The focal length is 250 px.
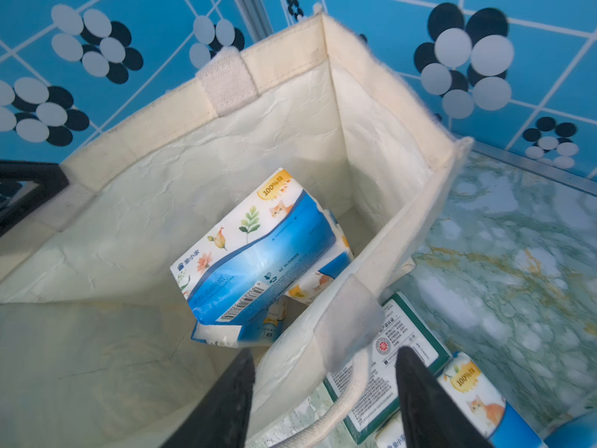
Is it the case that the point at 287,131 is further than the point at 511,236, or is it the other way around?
the point at 511,236

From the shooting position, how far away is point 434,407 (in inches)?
2.50

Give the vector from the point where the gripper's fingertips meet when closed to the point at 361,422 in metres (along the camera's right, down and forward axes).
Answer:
(0.063, 0.159, 0.184)

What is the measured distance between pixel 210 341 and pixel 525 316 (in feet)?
1.269

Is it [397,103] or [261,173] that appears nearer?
[397,103]

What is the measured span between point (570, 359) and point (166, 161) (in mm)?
493

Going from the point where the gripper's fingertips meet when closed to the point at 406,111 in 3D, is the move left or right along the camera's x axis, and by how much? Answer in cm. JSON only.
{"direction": "right", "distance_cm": 5.9}

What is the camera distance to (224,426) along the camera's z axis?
0.073 metres

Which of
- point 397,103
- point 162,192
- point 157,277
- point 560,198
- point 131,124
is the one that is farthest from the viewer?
point 560,198

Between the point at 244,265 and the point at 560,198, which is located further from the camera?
the point at 560,198

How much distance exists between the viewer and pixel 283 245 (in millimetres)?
214

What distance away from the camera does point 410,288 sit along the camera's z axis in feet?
1.197

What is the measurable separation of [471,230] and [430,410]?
0.387 m

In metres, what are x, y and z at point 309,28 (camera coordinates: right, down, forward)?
(0.009, -0.141, 0.190)

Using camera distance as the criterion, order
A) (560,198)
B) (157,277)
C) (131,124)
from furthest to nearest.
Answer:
(560,198)
(157,277)
(131,124)

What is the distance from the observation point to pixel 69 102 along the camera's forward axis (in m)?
0.466

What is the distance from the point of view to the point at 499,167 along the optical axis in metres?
0.394

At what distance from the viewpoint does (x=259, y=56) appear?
19.7 centimetres

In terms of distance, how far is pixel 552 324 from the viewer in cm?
29.5

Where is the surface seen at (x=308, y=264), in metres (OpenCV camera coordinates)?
(0.011, 0.036, 0.241)

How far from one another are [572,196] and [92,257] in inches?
24.25

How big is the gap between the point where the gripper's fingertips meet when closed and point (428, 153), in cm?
12.2

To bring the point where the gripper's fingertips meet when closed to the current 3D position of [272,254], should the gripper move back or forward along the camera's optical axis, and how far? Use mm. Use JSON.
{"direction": "forward", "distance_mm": 117}

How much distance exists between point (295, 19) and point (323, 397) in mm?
661

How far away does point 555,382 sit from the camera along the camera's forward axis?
27.5 centimetres

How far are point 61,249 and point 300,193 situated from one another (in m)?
0.209

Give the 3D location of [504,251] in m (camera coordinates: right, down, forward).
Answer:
(0.302, 0.038, 0.344)
